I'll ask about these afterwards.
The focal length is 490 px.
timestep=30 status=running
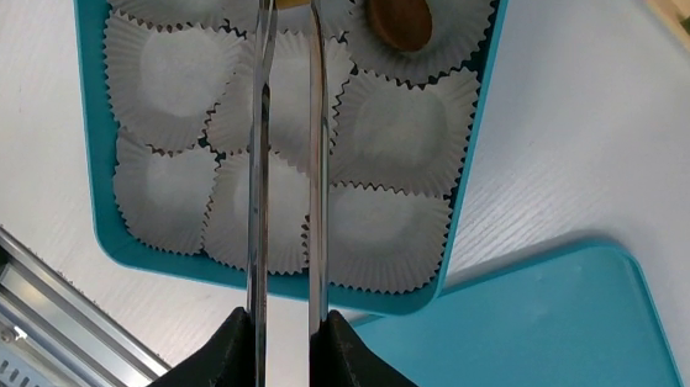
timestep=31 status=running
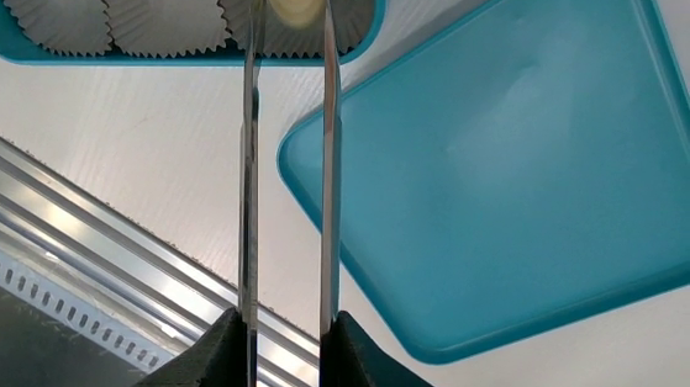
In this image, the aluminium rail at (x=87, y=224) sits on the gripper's left.
